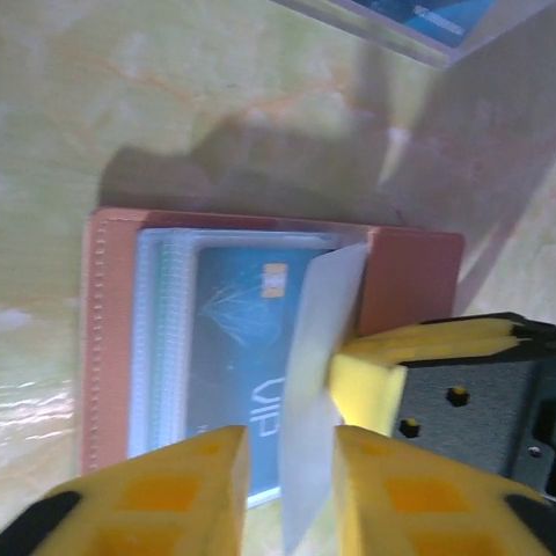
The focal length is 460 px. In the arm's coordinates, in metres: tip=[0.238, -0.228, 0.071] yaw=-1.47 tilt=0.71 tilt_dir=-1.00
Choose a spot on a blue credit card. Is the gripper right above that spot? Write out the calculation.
Blue credit card: at (233, 323)
Going straight down, the gripper lands at: (193, 353)
Offset right in the image ≈ 0.013 m
Offset up in the image ≈ 0.007 m
Image right, in the arm's axes = (cos(yaw), sin(yaw)) = (cos(-1.47), sin(-1.47)) = (0.101, -0.995)
Image up, in the arm's axes = (-sin(yaw), cos(yaw)) = (0.995, 0.101)
Move = offset right × image right + offset up × image up = 0.013 × (0.101, -0.995) + 0.007 × (0.995, 0.101) = (0.008, -0.012) m
Goal = tip + move = (0.238, -0.228) + (0.008, -0.012) = (0.246, -0.240) m
Distance to move = √(0.008² + (-0.012)²) = 0.014 m
Lined up (within 0.02 m)? 0.014 < 0.02, so yes
